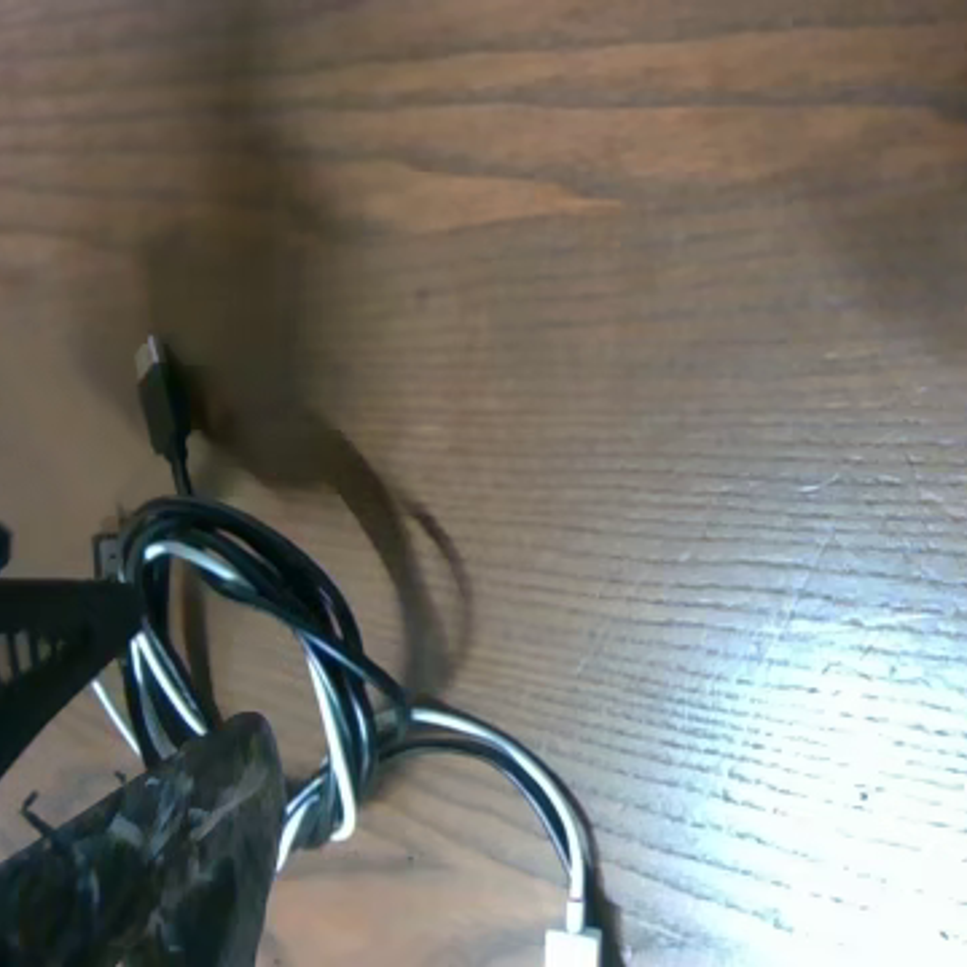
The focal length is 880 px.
Q: Estimate the left/right move needed to align the gripper with the black USB plug. Use centimetres.
A: left by 14.6cm
Q: Give the depth of the black USB plug relative to the camera. Use centimetres.
A: 28.1cm
